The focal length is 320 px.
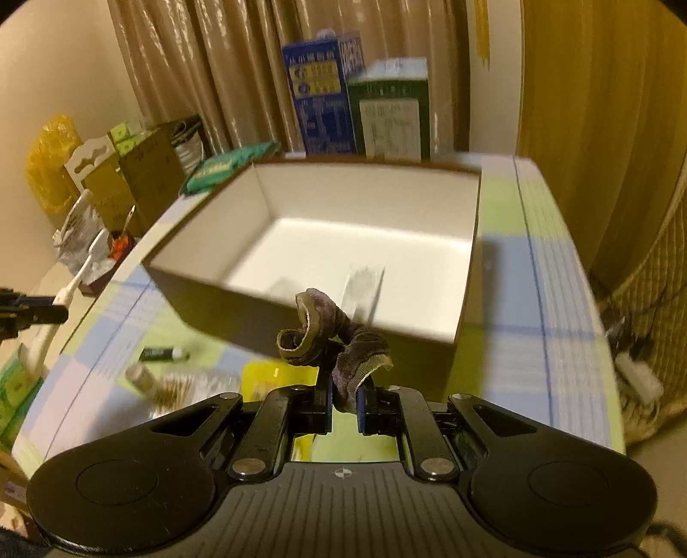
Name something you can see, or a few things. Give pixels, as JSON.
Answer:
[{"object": "crumpled dark hair tie", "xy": [338, 343]}]

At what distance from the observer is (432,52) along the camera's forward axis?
1.065 meters

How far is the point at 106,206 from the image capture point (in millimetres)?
1020

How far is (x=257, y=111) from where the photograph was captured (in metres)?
1.406

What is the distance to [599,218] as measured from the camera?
60.3 centimetres

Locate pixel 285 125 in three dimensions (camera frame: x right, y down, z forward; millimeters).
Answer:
(-272, -837, 1391)

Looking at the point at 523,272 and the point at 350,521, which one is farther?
the point at 523,272

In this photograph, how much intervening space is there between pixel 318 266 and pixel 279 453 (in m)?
0.380

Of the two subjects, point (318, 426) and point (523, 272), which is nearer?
point (318, 426)

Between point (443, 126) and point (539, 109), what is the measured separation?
0.948 m

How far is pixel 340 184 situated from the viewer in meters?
0.430

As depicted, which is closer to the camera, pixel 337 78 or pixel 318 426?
pixel 318 426

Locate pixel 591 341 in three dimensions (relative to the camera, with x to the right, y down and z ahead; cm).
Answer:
(29.2, 5.2, 28.6)

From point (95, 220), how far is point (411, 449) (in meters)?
1.371

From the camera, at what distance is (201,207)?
0.388m

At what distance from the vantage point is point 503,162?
56.8 cm

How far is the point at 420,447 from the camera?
63mm

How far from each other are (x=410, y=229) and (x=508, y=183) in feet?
0.827
